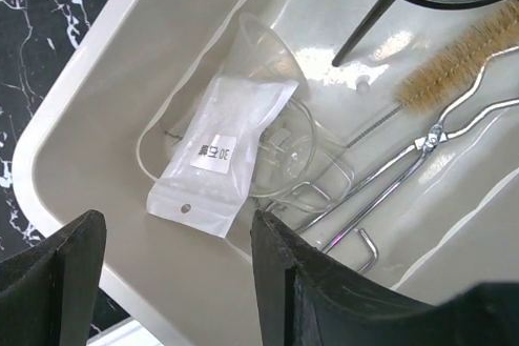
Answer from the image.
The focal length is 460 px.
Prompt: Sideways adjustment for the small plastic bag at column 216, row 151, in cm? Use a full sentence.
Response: Lining my fingers up with the small plastic bag at column 216, row 151 takes a sideways move of 1.8 centimeters to the right.

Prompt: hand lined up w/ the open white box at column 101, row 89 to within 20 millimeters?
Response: no

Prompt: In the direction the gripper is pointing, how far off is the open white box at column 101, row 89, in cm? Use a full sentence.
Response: Measured along the approach axis, the fingertips are short of the open white box at column 101, row 89 by 8.0 centimeters.

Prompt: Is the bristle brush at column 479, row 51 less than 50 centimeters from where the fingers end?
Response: yes

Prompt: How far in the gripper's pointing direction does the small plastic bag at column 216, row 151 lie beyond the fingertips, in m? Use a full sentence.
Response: Only counting the approach direction, the small plastic bag at column 216, row 151 is forward of the fingertip plane by 0.080 meters.

